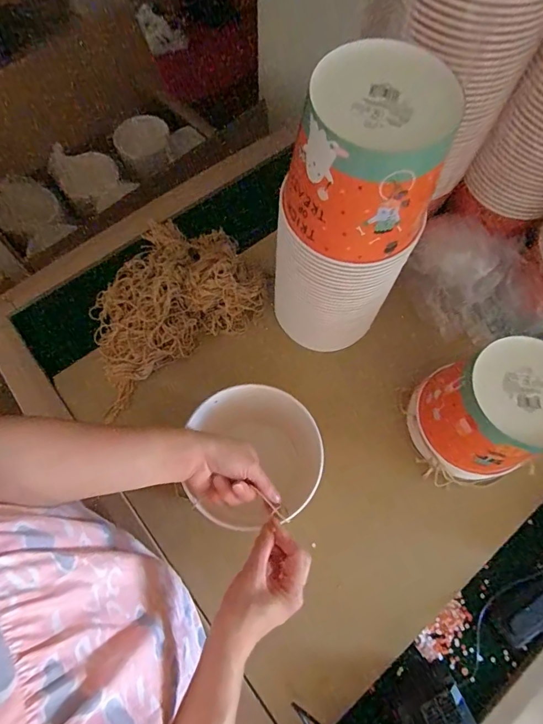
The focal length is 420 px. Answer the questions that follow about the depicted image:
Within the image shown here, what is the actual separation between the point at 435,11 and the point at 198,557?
27.71 inches

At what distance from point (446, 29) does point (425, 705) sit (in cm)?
71.8

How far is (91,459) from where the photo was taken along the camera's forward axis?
37.9 centimetres

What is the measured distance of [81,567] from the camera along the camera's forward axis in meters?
0.319

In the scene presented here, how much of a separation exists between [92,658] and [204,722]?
126mm

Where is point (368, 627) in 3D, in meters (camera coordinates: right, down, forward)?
(0.121, 0.329, 0.520)

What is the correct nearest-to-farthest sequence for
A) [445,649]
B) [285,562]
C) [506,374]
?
[285,562], [506,374], [445,649]

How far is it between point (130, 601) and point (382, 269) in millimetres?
469

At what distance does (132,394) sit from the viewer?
0.646 meters

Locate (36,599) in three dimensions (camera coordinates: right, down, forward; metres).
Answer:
(-0.149, 0.150, 0.266)

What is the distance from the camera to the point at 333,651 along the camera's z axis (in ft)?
1.696

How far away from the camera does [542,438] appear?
0.460 m

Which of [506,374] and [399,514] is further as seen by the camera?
[399,514]

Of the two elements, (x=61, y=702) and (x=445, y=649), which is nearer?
(x=61, y=702)

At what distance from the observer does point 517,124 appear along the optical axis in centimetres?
51.0

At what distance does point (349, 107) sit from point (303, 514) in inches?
19.49

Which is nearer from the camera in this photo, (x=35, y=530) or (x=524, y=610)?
(x=35, y=530)

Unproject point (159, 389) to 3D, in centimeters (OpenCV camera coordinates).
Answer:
(-17.4, 4.3, 65.5)

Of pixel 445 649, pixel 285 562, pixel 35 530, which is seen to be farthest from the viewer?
pixel 445 649

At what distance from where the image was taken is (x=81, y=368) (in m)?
0.646

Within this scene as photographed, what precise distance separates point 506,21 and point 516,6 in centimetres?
1.2

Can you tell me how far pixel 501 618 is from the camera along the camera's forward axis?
0.543m

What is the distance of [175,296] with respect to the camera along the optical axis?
63.6cm
